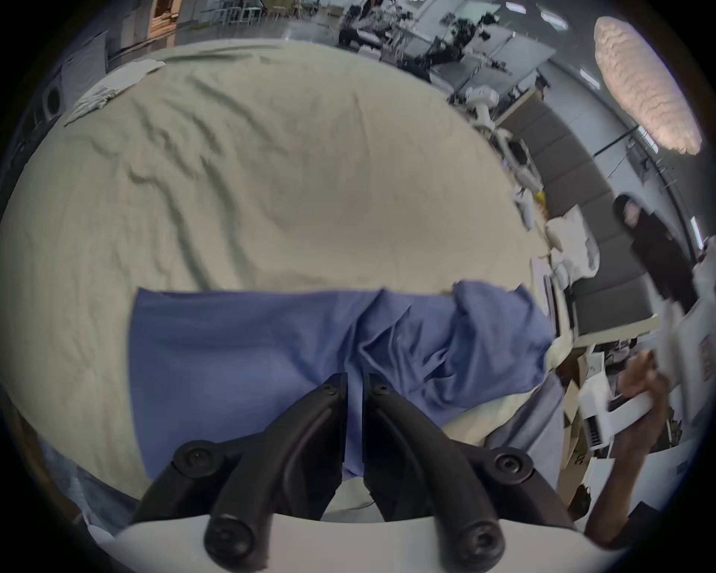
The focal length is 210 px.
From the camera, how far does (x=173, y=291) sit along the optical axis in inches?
4.40

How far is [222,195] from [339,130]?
18.0 cm

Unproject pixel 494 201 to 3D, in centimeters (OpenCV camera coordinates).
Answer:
(28.5, -18.1, 36.1)

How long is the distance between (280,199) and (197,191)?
0.078 metres

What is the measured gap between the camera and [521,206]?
43.2 cm

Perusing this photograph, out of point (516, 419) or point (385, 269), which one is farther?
point (516, 419)

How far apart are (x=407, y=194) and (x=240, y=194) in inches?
7.32

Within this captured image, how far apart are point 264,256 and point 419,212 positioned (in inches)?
7.16

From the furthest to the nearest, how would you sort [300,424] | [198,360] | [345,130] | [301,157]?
[345,130], [301,157], [198,360], [300,424]

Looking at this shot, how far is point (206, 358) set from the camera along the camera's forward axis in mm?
108

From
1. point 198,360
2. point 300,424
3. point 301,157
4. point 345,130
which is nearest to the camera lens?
point 300,424

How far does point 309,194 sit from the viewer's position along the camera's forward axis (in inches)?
7.15

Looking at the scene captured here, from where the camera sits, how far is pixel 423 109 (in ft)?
1.279

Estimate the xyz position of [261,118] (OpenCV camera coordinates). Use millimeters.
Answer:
(-118, -206, 186)

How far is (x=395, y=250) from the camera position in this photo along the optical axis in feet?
0.663

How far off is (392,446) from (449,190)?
0.331 meters

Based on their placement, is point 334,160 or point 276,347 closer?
point 276,347

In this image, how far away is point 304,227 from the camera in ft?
0.556

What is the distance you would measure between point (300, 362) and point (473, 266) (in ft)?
0.792

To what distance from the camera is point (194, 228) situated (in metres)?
0.129

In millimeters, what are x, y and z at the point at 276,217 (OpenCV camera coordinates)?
(-68, -58, 161)

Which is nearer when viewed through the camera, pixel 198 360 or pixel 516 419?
pixel 198 360

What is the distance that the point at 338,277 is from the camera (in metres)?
0.169
